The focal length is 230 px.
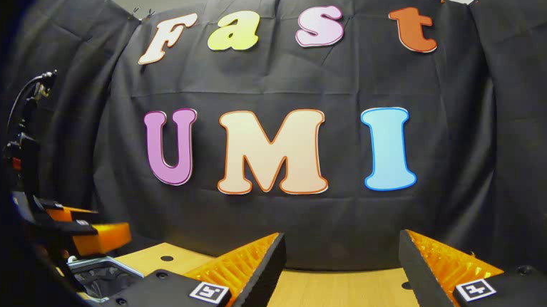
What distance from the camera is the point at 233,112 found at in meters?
0.81

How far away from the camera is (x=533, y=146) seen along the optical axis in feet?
1.31

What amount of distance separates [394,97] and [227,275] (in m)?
0.82

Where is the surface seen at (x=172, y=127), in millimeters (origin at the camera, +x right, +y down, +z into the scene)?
(-420, -106, 856)

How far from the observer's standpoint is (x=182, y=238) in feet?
2.78

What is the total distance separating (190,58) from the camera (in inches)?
35.04

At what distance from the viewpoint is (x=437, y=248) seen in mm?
100

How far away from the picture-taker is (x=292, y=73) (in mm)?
799

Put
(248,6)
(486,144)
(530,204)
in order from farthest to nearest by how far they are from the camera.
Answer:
(248,6), (486,144), (530,204)

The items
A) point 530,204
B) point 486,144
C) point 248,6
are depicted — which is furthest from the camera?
point 248,6

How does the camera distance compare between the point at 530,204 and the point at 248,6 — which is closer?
the point at 530,204

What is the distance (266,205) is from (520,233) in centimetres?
99.6

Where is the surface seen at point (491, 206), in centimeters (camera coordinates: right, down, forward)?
(87.4, 29.8, 59.8)

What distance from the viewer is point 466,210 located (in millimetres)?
636

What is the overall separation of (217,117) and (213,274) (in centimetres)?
77.0

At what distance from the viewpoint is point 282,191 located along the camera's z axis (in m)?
0.77

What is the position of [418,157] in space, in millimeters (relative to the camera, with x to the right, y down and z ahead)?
(497, 23, 668)

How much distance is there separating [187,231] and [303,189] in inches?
20.62

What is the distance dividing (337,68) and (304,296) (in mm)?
908

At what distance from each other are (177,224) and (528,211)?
4.497 ft

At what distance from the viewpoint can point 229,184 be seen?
0.79m

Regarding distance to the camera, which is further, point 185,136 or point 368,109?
point 185,136

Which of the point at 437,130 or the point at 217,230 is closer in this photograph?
the point at 437,130
